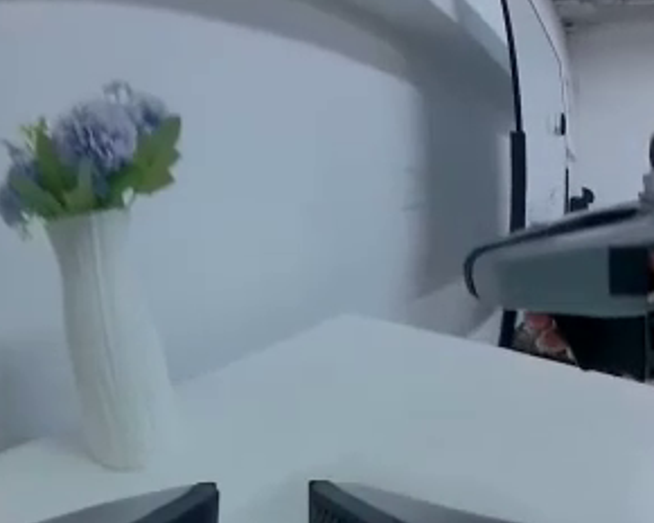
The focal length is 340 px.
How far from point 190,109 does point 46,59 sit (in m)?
0.224

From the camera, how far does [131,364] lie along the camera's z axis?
24.3cm

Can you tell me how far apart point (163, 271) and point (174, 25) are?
1.306ft

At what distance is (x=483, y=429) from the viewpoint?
0.344 meters

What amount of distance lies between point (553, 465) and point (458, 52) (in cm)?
121.7

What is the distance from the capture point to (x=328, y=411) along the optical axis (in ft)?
1.247

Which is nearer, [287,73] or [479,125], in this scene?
[287,73]

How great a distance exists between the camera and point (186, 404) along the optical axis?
1.227 ft

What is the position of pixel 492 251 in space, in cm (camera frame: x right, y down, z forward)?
(8.2, -0.6, 16.5)

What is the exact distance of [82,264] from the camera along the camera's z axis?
0.223 metres

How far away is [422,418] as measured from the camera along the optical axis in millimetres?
368

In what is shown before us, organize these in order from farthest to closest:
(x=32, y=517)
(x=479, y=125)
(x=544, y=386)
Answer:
(x=479, y=125), (x=544, y=386), (x=32, y=517)

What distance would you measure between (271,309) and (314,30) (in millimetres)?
605

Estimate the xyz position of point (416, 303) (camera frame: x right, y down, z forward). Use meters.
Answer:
(0.292, 0.132, 1.109)

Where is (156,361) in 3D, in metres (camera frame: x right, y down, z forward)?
(-0.152, 0.089, 0.270)

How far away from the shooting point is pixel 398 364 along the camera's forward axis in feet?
1.609

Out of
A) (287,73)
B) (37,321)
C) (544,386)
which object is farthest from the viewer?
(287,73)

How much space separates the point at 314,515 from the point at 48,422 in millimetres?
494

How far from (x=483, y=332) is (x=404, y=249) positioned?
0.958m

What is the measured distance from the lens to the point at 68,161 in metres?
0.196

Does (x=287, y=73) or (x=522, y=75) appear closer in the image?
(x=287, y=73)

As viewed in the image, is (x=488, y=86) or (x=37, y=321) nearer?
(x=37, y=321)

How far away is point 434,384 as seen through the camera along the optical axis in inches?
17.19
